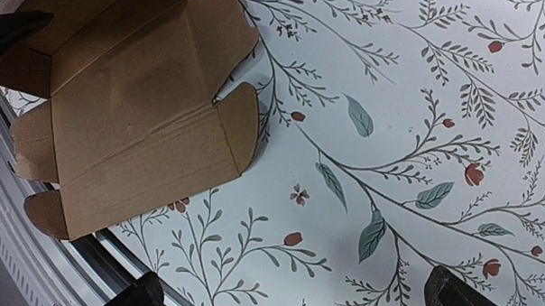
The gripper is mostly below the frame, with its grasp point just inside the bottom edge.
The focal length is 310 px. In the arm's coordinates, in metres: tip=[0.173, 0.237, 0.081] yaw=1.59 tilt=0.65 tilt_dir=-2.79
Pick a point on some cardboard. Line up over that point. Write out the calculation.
Cardboard: at (131, 62)
Spot straight below the gripper: (324, 248)
Offset right in the picture ≈ -0.144 m
Offset up in the picture ≈ 0.130 m
Picture right, in the arm's axes = (cos(yaw), sin(yaw)) = (cos(1.59), sin(1.59)) = (-0.019, 1.000)
Picture up, in the arm's axes = (-sin(yaw), cos(yaw)) = (-1.000, -0.019)
Move = offset right × picture right + offset up × picture up = -0.144 × (-0.019, 1.000) + 0.130 × (-1.000, -0.019) = (-0.127, -0.146) m
New position = tip + move = (0.173, 0.237) + (-0.127, -0.146) = (0.046, 0.091) m
Distance to move = √((-0.127)² + (-0.146)²) = 0.194 m
Already lined up (within 0.02 m)? 0.194 ≥ 0.02, so no
